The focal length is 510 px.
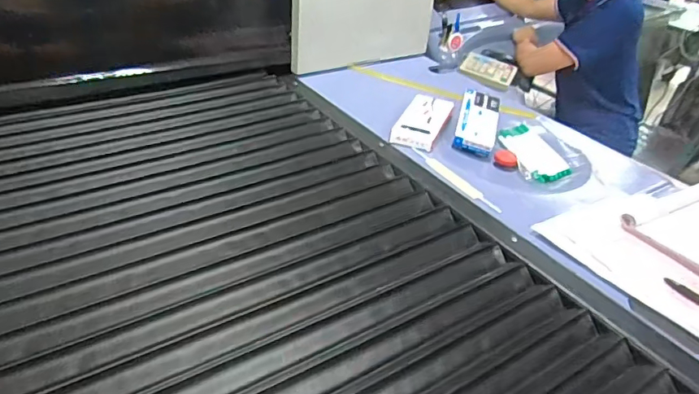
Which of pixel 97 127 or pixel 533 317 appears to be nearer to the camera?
pixel 533 317

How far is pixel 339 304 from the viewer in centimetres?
57.1

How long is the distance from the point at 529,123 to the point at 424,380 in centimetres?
61.9

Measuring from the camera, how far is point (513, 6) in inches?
74.20

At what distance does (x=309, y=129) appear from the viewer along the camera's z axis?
2.878 feet

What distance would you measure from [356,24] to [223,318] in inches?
30.03

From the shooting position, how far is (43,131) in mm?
756

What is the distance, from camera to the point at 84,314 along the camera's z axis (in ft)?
1.662

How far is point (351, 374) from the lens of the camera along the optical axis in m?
0.502

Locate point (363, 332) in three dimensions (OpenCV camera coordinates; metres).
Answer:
(0.015, 0.144, 0.543)

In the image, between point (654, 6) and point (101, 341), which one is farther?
point (654, 6)

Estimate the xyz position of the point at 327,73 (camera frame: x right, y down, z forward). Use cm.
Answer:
(-4.6, -25.5, 106.5)

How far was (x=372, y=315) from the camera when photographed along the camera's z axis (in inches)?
22.10

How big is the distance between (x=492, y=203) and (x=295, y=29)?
0.533 meters

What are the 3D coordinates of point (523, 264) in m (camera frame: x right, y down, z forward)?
(0.213, 0.083, 0.644)

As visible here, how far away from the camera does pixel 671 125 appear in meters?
2.499

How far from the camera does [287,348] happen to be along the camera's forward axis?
0.515 m

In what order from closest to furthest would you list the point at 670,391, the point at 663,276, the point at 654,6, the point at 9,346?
the point at 9,346
the point at 670,391
the point at 663,276
the point at 654,6

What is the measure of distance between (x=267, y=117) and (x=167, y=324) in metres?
0.476

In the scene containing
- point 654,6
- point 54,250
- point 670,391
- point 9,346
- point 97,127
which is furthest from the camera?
point 654,6

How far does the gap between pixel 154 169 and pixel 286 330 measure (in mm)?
355

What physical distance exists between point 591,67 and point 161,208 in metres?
1.313
